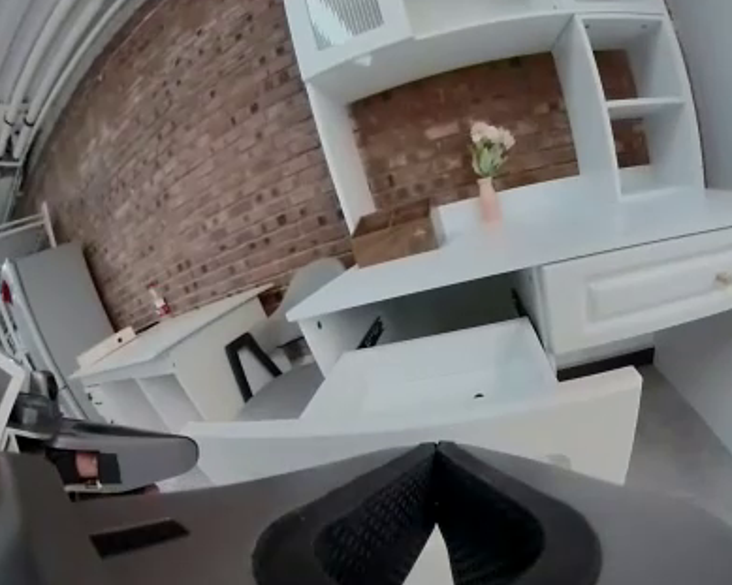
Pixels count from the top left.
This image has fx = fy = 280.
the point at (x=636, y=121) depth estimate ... 0.61 meters.
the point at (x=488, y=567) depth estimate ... 0.06 meters.
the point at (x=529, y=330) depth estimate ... 0.38 meters.
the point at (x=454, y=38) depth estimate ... 0.56 meters.
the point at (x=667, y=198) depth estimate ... 0.41 meters.
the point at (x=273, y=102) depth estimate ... 1.03 meters.
